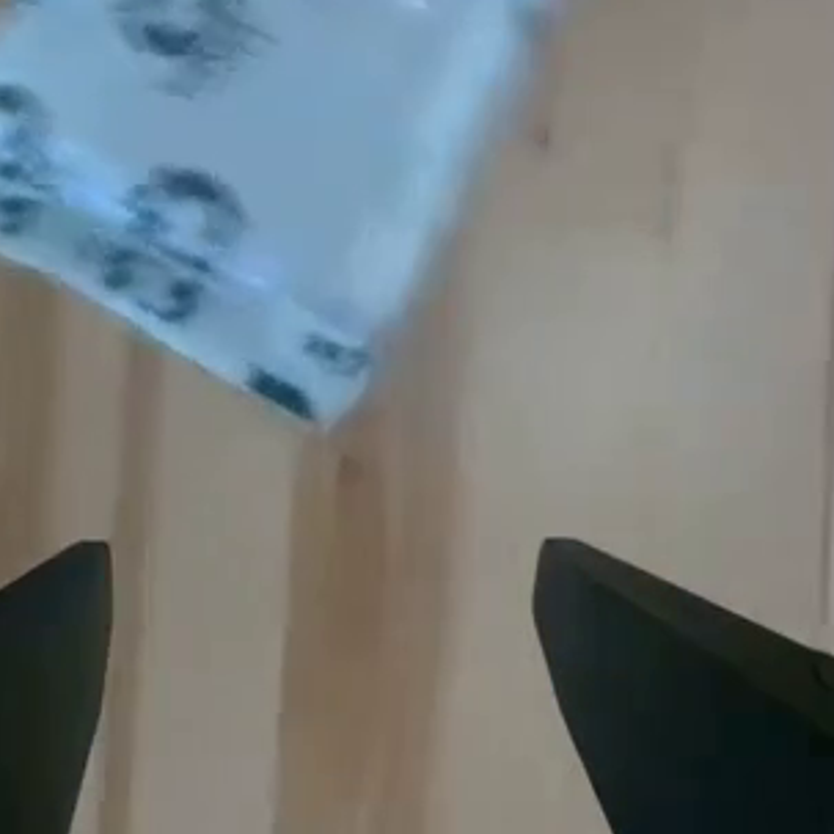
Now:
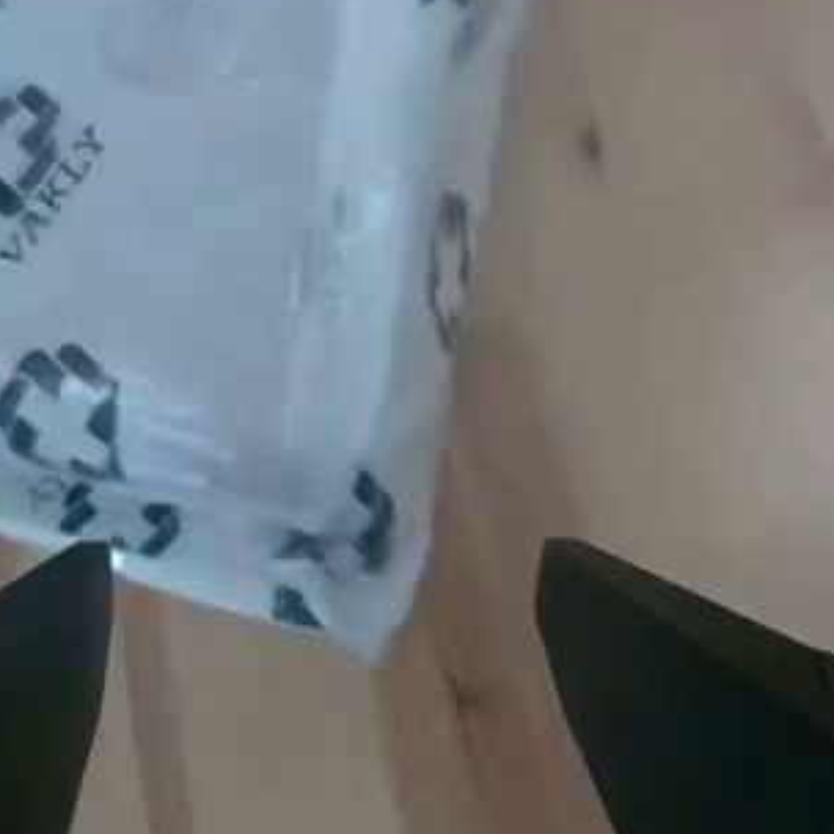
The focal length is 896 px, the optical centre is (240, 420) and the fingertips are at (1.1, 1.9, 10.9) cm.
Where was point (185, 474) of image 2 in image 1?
[255, 278]
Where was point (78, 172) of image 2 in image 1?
[251, 51]
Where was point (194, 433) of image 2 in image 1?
[282, 259]
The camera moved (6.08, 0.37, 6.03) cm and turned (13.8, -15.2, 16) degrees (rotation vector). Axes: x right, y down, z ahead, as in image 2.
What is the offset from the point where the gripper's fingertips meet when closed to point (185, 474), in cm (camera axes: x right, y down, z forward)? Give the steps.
In image 1: (255, 278)
Lens distortion: small
Corrected for the turn = (255, 278) rotated by (-13.8, 15.2, -16) degrees = (485, 460)
Disparity in x = 485 - 185 = 300 px
Pixels from centre = 485 - 240 = 245 px
Depth = (focal length * move right - pixels from centre * move ahead) / disparity = (896 * 6.08 - 245 * 6.03) / 300 = (5447.68 - 1477.35) / 300 = 3970.33 / 300 = 13.2 cm
Right of the camera = (x - centre x) * depth / focal length = (185 - 240) * 13.2 / 896 = -0.8 cm
Down from the camera = (y - centre y) * depth / focal length = (474 - 420) * 13.2 / 896 = 0.8 cm
From the fingertips = (right, down, depth) - fingertips = (-0.8, 0.8, 13.2) - (1.1, 1.9, 10.9) = (-1.9, -1.1, 2.3) cm
Between the fingers? no
